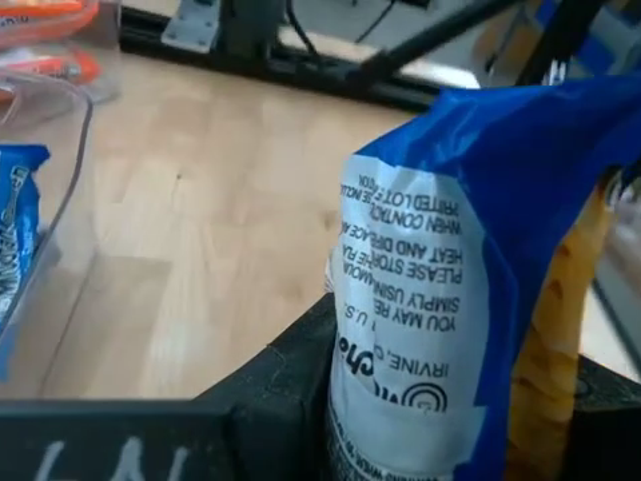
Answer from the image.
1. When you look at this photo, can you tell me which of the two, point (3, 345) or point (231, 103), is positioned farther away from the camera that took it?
point (231, 103)
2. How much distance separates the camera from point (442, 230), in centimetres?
6.1
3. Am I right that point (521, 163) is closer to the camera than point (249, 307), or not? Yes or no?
Yes.
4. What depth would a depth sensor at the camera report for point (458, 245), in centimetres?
6.1
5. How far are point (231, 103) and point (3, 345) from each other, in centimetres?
33.4
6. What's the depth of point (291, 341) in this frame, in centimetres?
8.0
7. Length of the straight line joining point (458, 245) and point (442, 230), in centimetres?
0.3
